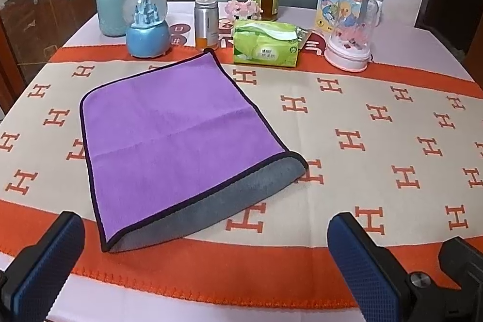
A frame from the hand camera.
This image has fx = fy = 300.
If you pan a magnifier downward starting at the photo's top edge, which of the silver can at (205,7) or the grey underside at (249,191) does it pass over first? the silver can
With y pointing up, when moving the mouse from the grey underside at (249,191) to the silver can at (205,7), is the vertical offset negative or positive? positive
Is it false that the grey underside at (249,191) is closer to the camera than the silver can at (205,7)? no
Dragging both straight at the camera, does the grey underside at (249,191) reach it before the silver can at (205,7)? yes
